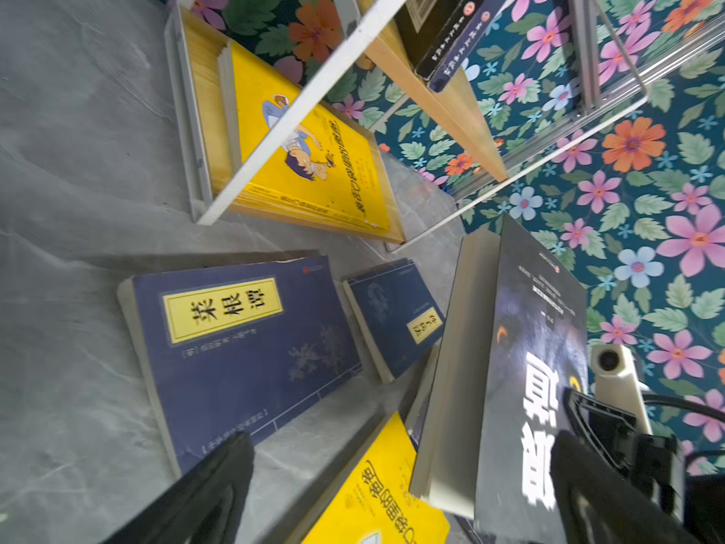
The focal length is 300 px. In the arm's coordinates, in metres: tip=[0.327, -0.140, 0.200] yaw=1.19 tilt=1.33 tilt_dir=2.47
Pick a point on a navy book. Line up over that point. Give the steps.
Navy book: pixel (244, 346)
Going straight down, the gripper lands at: (161, 510)
Error right in the image ~ 0.006 m
Error up in the image ~ 0.099 m
Image right, in the arm's axes = (cos(yaw), sin(yaw)) = (cos(1.19), sin(1.19)) = (0.372, 0.928)
Image up, in the arm's axes = (-sin(yaw), cos(yaw)) = (-0.928, 0.372)
Move = error right * image right + error up * image up = 0.006 * (0.372, 0.928) + 0.099 * (-0.928, 0.372) = (-0.090, 0.042) m
Target = tip + move = (0.327, -0.140) + (-0.090, 0.042) = (0.237, -0.098) m
Length of the move = sqrt((-0.090)**2 + 0.042**2) = 0.099 m
Already lined up (within 0.02 m)? 0.099 >= 0.02, so no
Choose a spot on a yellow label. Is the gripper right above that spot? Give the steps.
Yellow label: pixel (202, 312)
Going straight down, the gripper lands at: (161, 510)
Error right in the image ~ -0.033 m (as if seen from straight overhead; perspective puts the point's pixel right of the landing spot)
Error up in the image ~ 0.105 m
Image right, in the arm's axes = (cos(yaw), sin(yaw)) = (cos(1.19), sin(1.19)) = (0.372, 0.928)
Image up, in the arm's axes = (-sin(yaw), cos(yaw)) = (-0.928, 0.372)
Move = error right * image right + error up * image up = -0.033 * (0.372, 0.928) + 0.105 * (-0.928, 0.372) = (-0.110, 0.008) m
Target = tip + move = (0.327, -0.140) + (-0.110, 0.008) = (0.217, -0.132) m
Length of the move = sqrt((-0.110)**2 + 0.008**2) = 0.110 m
Lined up (within 0.02 m)? 0.110 >= 0.02, so no
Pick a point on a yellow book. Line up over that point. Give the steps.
Yellow book: pixel (374, 512)
Going straight down, the gripper lands at: (161, 510)
Error right in the image ~ 0.169 m
Error up in the image ~ 0.011 m
Image right, in the arm's axes = (cos(yaw), sin(yaw)) = (cos(1.19), sin(1.19)) = (0.372, 0.928)
Image up, in the arm's axes = (-sin(yaw), cos(yaw)) = (-0.928, 0.372)
Move = error right * image right + error up * image up = 0.169 * (0.372, 0.928) + 0.011 * (-0.928, 0.372) = (0.053, 0.161) m
Target = tip + move = (0.327, -0.140) + (0.053, 0.161) = (0.380, 0.021) m
Length of the move = sqrt(0.053**2 + 0.161**2) = 0.169 m
Already lined up (within 0.02 m)? 0.169 >= 0.02, so no
